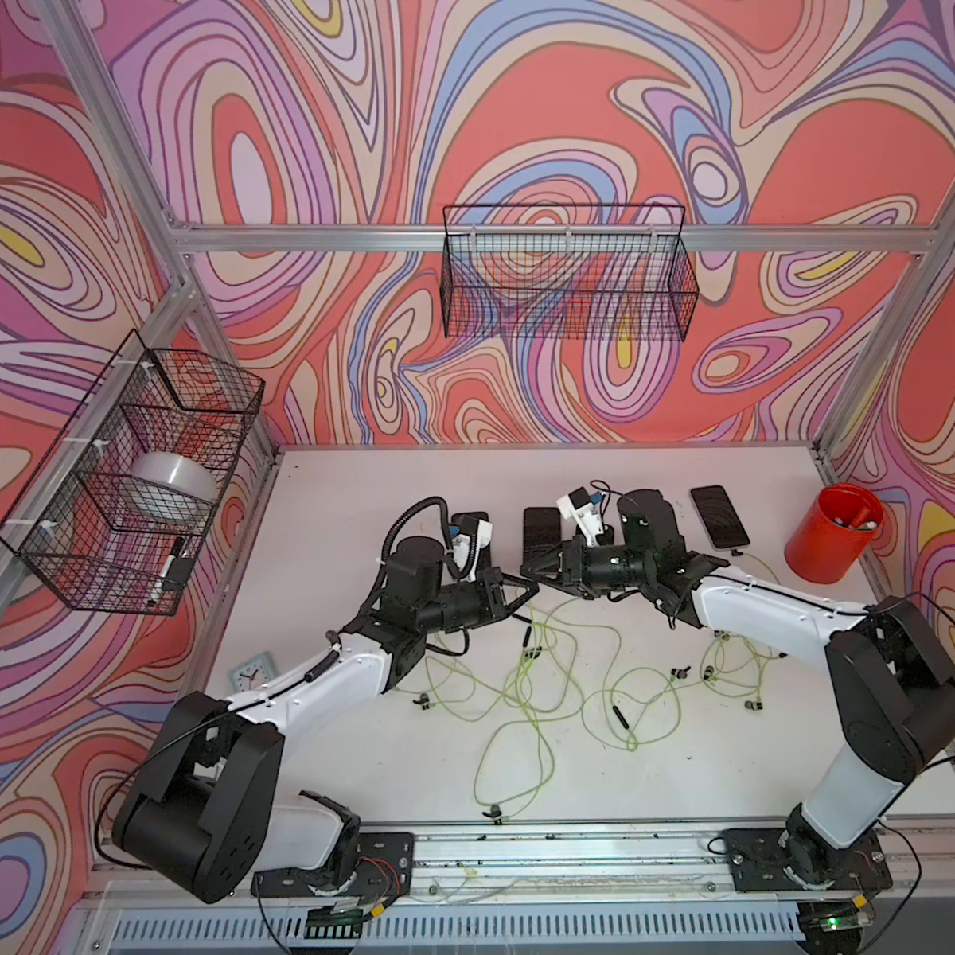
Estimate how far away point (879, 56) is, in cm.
75.5
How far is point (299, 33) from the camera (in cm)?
73.5
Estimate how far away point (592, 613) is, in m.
0.995
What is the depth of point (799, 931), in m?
0.714
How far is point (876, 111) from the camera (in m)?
0.801
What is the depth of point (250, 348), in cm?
106.9
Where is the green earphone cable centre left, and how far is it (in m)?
(508, 813), 0.795 m
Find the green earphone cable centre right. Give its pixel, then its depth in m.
(610, 688), 0.899 m
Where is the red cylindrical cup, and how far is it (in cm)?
(842, 520), 101.3 cm
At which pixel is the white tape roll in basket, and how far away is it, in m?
(180, 472), 0.753 m
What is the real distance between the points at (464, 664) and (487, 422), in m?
0.521
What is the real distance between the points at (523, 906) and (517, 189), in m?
0.993
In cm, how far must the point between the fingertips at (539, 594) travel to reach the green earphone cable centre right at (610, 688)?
21.2
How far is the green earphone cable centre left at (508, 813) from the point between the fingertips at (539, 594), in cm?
29.9
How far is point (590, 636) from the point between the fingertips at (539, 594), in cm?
19.1
